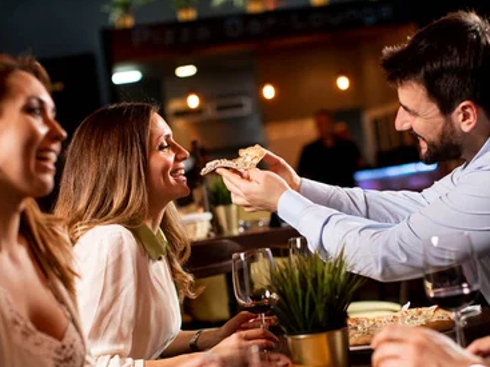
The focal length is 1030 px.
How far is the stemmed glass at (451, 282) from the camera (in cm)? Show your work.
Endpoints: (445, 234), (459, 345)
Physical size ≈ 21.8 cm
Apparent size = √((459 - 445)² + (345 - 234)²) = 112 px
Distance from the camera = focal length · physical size / apparent size = 1030 · 21.8 / 112 = 200.5 cm
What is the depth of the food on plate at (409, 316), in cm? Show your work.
Endpoints: (349, 332), (453, 317)
Physical size ≈ 29.2 cm
Apparent size = √((453 - 349)² + (332 - 317)²) = 105 px
Distance from the camera = focal length · physical size / apparent size = 1030 · 29.2 / 105 = 286.4 cm
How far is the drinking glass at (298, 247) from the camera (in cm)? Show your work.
Endpoints: (289, 252), (310, 252)
Physical size ≈ 5.7 cm
Apparent size = 310 - 289 = 21 px
Distance from the camera = focal length · physical size / apparent size = 1030 · 5.7 / 21 = 279.6 cm
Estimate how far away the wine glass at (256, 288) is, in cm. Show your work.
Endpoints: (255, 249), (263, 328)
Physical size ≈ 19.7 cm
Apparent size = √((263 - 255)² + (328 - 249)²) = 79 px
Distance from the camera = focal length · physical size / apparent size = 1030 · 19.7 / 79 = 256.8 cm
